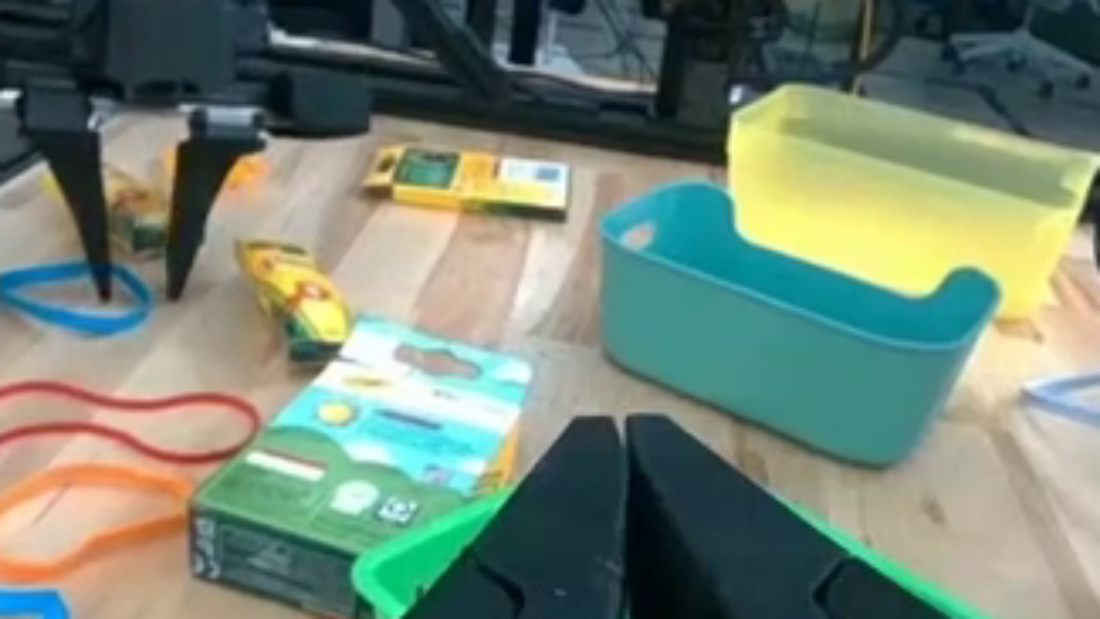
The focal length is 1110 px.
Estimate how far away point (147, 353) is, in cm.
44.3
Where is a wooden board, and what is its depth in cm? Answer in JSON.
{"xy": [1006, 515], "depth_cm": 41.1}
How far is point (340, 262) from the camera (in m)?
0.545
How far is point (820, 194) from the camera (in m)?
0.596
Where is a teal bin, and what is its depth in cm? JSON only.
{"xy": [827, 353], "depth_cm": 41.1}
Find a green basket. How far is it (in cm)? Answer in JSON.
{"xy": [397, 569], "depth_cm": 26.1}
